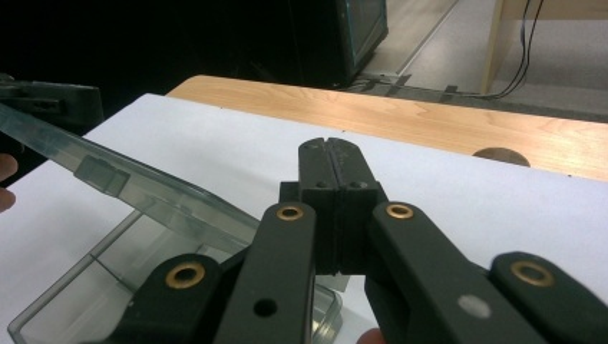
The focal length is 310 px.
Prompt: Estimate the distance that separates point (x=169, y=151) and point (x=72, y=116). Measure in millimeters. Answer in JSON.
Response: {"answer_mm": 198}

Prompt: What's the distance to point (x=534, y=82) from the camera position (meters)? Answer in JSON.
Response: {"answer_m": 1.393}

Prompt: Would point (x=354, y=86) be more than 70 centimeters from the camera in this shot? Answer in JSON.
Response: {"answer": true}

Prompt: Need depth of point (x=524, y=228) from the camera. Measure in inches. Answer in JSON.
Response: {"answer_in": 8.7}

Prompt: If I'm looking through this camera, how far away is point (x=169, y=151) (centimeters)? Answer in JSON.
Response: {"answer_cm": 40.2}

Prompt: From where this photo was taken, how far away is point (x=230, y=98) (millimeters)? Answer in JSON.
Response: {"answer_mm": 513}

